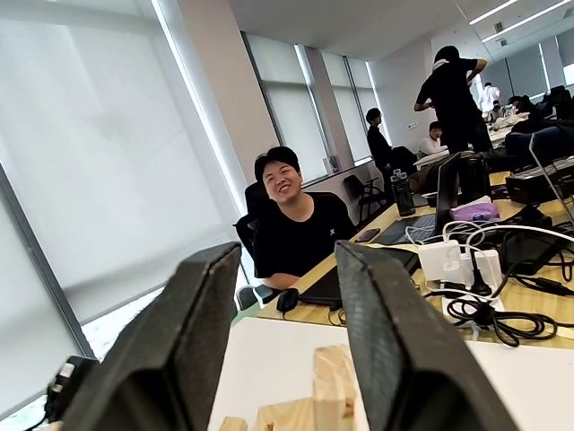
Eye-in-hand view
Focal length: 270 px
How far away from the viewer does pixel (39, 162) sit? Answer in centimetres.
I'd estimate 126.2 cm.
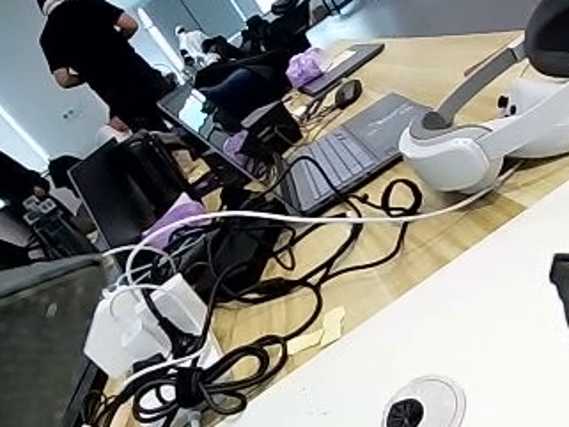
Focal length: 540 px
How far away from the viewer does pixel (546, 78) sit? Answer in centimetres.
I'd estimate 59.0 cm.
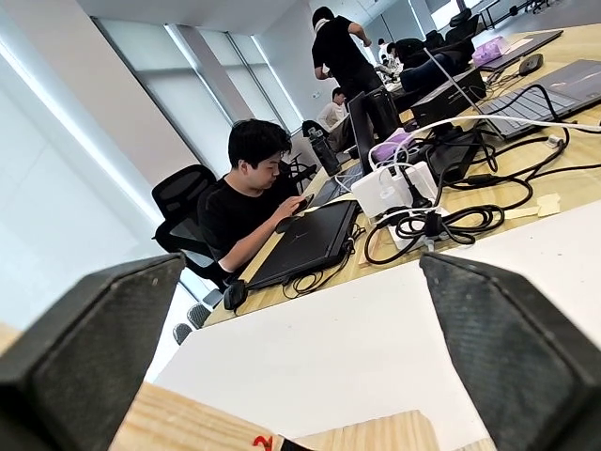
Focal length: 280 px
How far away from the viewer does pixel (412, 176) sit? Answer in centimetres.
I'd estimate 48.5 cm.
